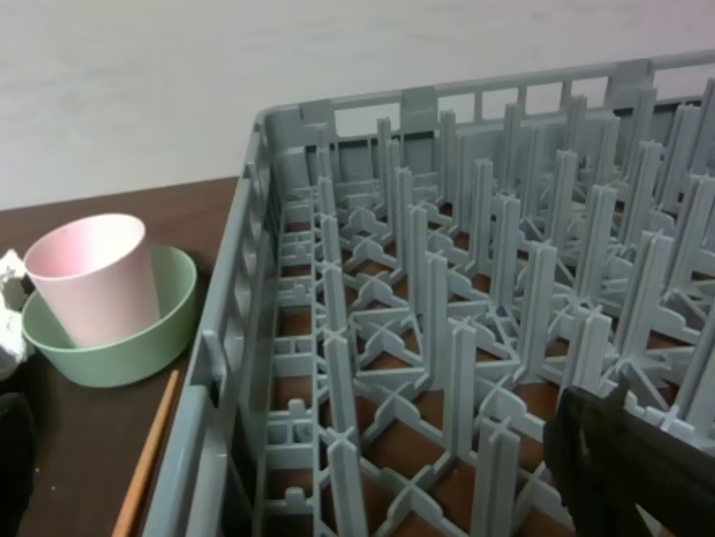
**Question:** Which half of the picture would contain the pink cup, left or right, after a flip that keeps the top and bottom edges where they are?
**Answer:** right

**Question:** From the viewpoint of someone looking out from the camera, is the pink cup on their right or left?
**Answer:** left

